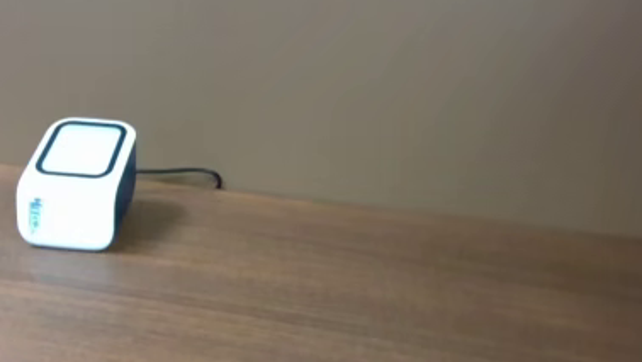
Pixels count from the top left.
Distance (the spot at (87, 220), the scanner at (77, 160)): 2.4 inches
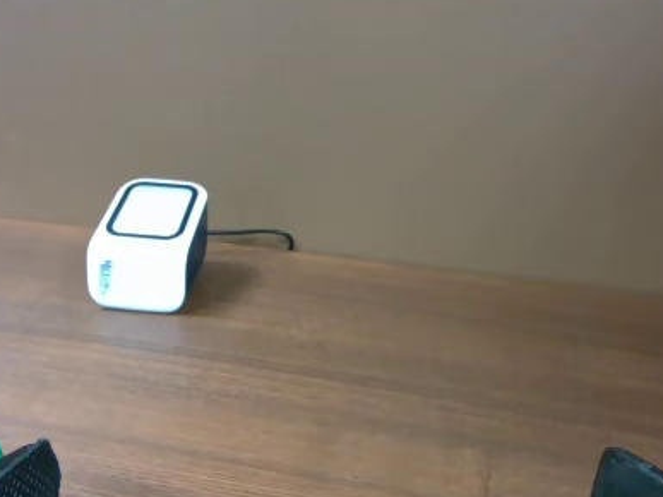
Distance (the plain tan wall at (468, 100), the spot at (295, 47)): 7.1 inches
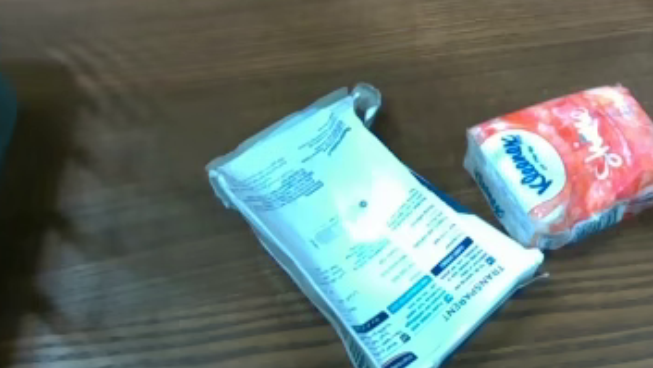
Distance (the spot at (615, 346), the white sachet at (370, 243)): 3.9 inches
